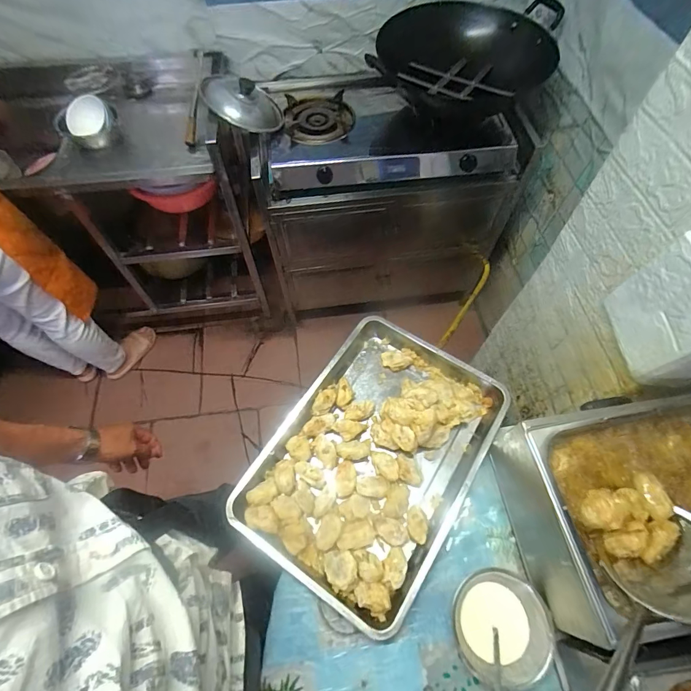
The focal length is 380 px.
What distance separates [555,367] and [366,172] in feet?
2.304

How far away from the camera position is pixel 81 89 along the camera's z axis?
43.03 inches

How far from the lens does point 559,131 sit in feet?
3.554

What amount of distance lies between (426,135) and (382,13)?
0.443m

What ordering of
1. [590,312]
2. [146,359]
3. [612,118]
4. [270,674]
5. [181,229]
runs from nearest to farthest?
[270,674]
[590,312]
[612,118]
[181,229]
[146,359]

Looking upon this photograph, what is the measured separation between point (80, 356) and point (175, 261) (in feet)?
1.524

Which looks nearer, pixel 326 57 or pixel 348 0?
pixel 348 0

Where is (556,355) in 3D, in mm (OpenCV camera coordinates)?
(495, 24, 888)

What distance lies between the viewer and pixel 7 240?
36.01 inches

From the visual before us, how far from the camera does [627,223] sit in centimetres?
63.9

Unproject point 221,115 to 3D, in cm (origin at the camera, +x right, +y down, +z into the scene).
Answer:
(-31.9, -59.2, 97.0)

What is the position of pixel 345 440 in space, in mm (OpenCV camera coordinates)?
(1, 183, 725)

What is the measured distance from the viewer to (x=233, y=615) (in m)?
0.468

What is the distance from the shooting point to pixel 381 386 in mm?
803

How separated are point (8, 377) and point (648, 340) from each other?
6.554ft

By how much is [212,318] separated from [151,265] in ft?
1.131

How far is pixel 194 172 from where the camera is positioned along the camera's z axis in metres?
1.027

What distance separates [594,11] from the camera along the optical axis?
3.069 ft

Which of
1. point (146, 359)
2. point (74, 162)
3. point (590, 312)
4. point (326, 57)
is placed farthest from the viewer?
point (146, 359)

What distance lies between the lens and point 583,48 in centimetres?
94.3

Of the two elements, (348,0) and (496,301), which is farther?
(496,301)

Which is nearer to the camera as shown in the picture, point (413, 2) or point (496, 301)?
point (413, 2)

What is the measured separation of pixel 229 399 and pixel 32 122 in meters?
1.082
